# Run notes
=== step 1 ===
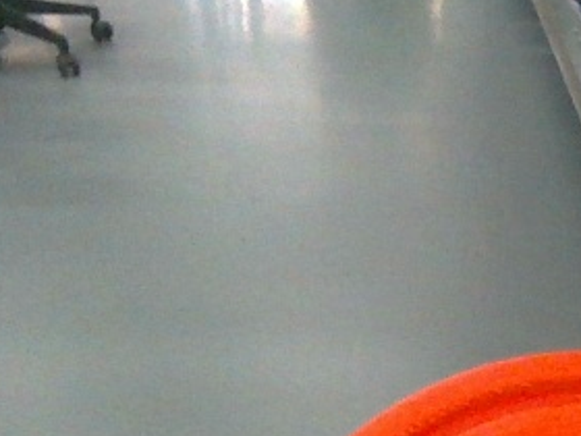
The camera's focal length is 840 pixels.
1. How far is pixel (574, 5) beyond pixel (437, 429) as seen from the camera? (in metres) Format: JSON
{"result_m": 1.177}
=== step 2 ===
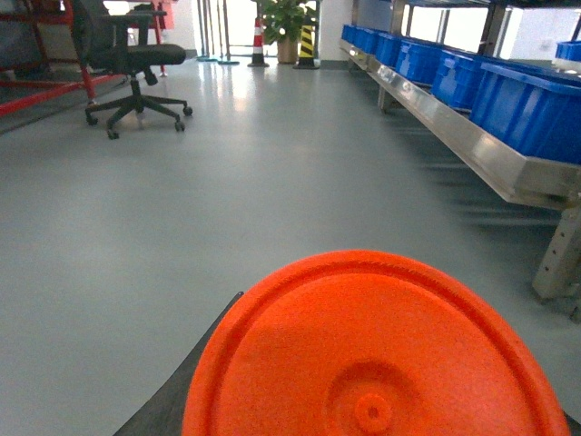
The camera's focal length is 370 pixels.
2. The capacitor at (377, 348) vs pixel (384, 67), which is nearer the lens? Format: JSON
{"result": "capacitor at (377, 348)"}
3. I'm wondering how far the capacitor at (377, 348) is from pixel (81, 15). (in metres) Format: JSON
{"result_m": 2.343}
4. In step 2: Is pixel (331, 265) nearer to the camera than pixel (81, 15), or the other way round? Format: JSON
{"result": "pixel (331, 265)"}
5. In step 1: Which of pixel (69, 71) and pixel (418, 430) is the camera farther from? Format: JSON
{"result": "pixel (69, 71)"}
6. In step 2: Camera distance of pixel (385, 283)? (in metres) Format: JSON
{"result_m": 0.074}
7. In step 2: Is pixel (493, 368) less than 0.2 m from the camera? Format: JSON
{"result": true}
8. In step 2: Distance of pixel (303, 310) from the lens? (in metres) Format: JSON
{"result_m": 0.076}
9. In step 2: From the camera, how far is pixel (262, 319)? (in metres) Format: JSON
{"result_m": 0.076}
